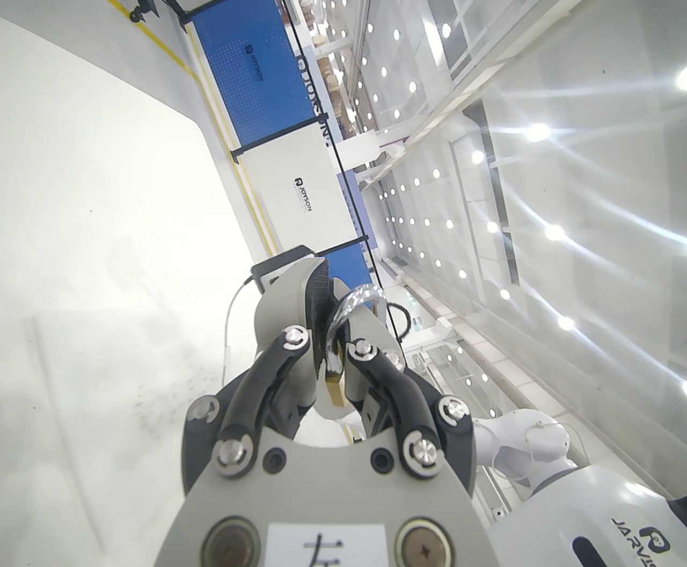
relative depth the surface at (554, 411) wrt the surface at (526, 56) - 92 centimeters
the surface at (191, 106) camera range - 212 centimeters
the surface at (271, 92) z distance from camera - 240 centimeters
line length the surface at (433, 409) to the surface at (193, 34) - 362 centimeters
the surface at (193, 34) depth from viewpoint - 231 centimeters
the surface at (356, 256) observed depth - 280 centimeters
